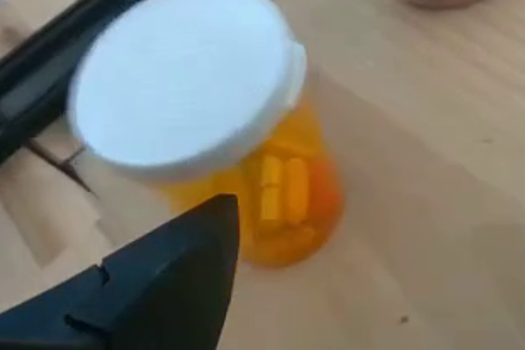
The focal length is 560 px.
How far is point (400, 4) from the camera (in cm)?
19.7
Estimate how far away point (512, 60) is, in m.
0.174
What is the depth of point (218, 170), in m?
0.107
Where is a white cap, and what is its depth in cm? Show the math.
Pixel: (189, 75)
Edges: (97, 155), (277, 10)
Size in pixels = sqrt((277 - 97)**2 + (155 - 10)**2) = 231 px
Physical size ~ 4.5 cm
Distance from the camera = focal length * physical size / size in pixels = 560 * 4.5 / 231 = 10.9 cm
